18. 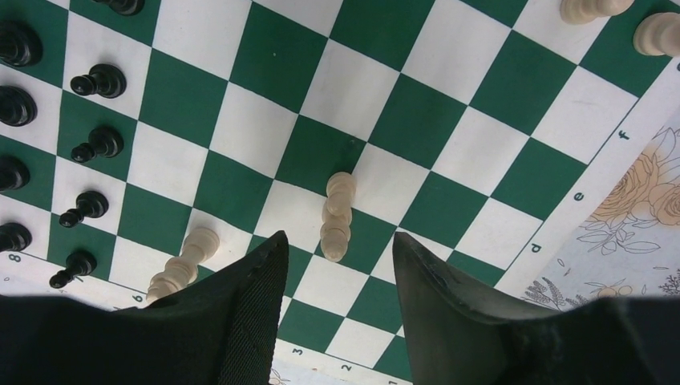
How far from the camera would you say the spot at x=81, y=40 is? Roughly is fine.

approximately 158 millimetres

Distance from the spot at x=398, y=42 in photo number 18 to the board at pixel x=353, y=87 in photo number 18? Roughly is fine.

approximately 28 millimetres

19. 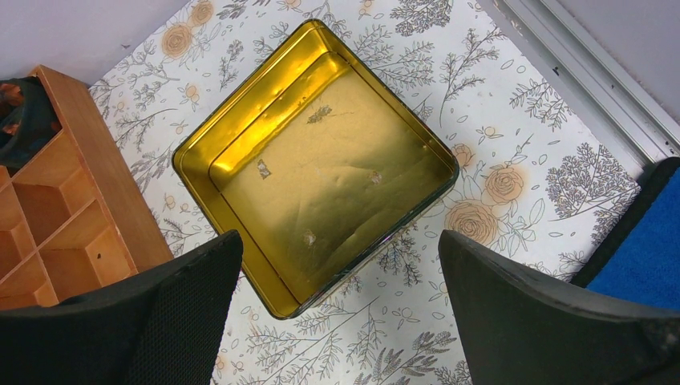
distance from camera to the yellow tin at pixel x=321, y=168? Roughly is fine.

approximately 304 millimetres

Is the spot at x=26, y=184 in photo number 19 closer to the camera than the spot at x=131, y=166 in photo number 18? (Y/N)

N

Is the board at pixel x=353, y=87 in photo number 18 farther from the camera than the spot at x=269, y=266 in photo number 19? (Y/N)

N

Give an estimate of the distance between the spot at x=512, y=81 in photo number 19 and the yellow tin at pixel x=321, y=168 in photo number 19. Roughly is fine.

approximately 171 millimetres

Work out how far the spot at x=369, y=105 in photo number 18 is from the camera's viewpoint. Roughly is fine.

approximately 168 millimetres

